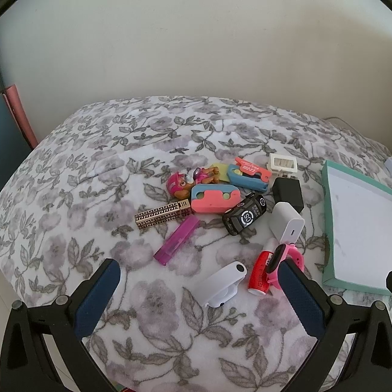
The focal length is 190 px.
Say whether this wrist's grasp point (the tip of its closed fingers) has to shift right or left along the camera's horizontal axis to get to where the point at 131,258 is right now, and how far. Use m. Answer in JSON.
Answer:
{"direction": "left", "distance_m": 0.090}

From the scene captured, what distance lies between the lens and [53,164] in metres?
0.40

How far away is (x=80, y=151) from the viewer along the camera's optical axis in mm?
415

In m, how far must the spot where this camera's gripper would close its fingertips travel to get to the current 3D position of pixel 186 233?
0.12

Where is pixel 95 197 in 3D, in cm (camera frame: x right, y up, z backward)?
(-18.3, -0.1, -30.4)

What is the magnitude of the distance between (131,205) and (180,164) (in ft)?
0.38

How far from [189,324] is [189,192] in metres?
0.18

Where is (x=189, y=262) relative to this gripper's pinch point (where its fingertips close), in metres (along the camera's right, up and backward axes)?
(-0.009, -0.042, -0.096)

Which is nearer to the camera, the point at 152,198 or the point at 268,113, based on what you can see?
the point at 152,198

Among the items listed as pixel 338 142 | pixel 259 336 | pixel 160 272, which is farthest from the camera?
pixel 338 142

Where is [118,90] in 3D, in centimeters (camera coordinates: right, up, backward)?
(-31.3, 43.6, -62.2)

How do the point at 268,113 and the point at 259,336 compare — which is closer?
the point at 259,336

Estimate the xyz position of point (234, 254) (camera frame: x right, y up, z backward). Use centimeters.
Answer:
(4.9, -7.5, -22.7)

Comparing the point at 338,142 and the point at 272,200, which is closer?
the point at 272,200

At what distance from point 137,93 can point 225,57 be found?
0.36 metres

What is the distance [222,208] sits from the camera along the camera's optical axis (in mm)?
252

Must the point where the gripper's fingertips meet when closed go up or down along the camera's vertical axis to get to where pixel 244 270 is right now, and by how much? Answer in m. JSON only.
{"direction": "down", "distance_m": 0.035}

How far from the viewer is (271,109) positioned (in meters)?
0.47

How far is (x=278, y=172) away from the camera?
0.29m

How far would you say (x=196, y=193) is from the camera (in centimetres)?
26.0

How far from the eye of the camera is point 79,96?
2.228 feet

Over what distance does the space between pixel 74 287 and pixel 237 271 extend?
22.7 cm

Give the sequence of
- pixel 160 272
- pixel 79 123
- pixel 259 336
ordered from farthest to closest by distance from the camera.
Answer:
pixel 79 123
pixel 160 272
pixel 259 336

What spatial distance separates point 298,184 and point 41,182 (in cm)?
57.7

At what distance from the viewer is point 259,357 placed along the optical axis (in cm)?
14.0

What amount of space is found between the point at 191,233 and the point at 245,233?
74 millimetres

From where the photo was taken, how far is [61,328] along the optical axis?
0.04 meters
